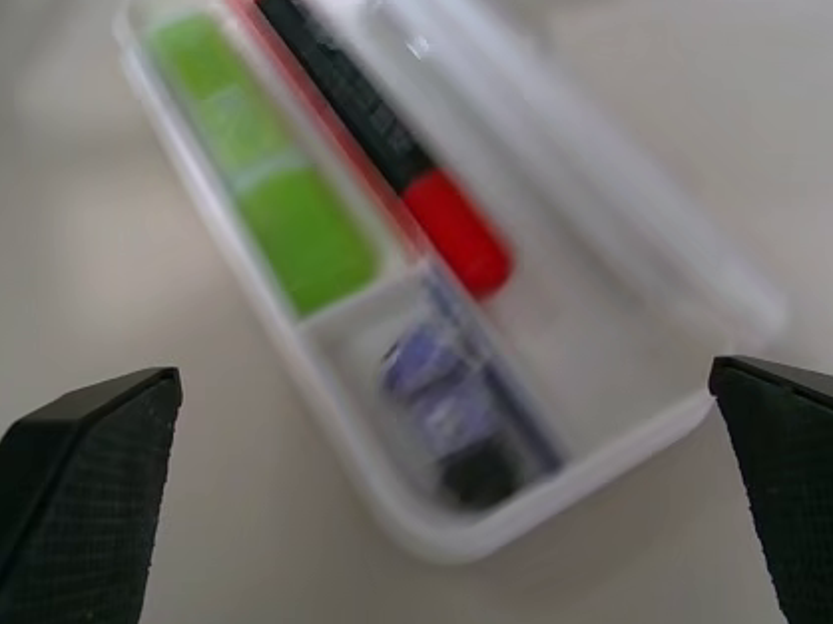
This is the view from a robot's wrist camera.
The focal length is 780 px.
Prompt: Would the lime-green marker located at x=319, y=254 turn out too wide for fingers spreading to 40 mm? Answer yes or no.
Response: no

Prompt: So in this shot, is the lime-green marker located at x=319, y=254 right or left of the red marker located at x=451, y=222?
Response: left

